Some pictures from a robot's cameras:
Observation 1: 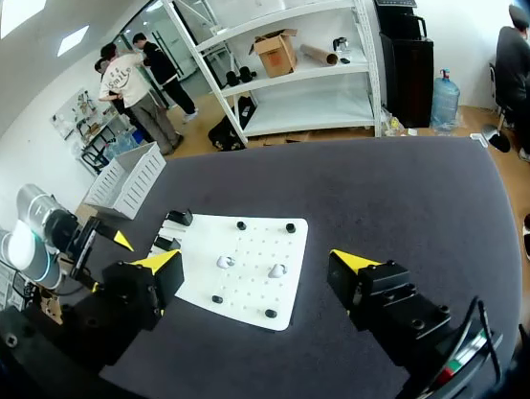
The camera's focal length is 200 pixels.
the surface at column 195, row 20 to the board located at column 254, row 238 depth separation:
182.9 cm
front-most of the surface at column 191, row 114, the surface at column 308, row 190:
the surface at column 308, row 190
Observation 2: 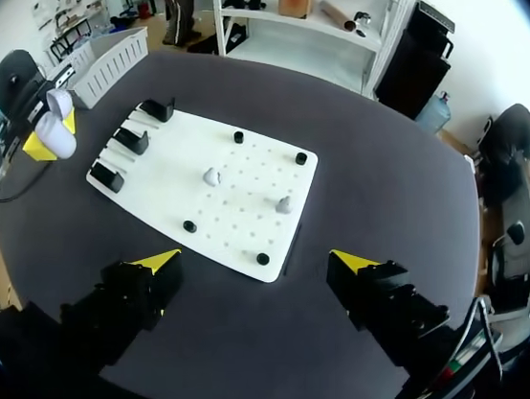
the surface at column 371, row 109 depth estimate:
29.3 cm
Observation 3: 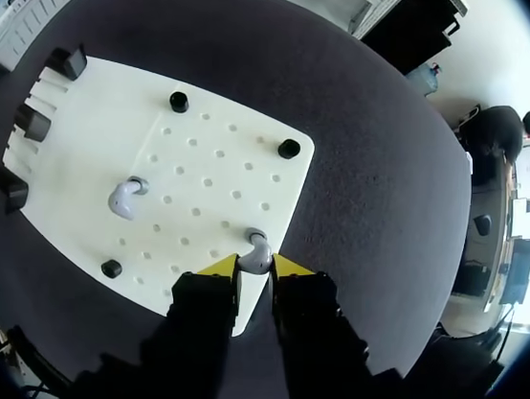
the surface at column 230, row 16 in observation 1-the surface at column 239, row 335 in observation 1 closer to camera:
the surface at column 239, row 335 in observation 1
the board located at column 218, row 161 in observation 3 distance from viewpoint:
12.7 cm
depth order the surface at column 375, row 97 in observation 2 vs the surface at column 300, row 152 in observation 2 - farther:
the surface at column 375, row 97 in observation 2
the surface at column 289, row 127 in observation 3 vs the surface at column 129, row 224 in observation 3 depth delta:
3.5 cm
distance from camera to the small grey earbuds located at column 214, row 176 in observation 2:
19.0 cm
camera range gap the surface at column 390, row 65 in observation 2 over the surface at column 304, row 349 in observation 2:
91.0 cm
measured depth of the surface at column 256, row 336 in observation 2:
17.2 cm
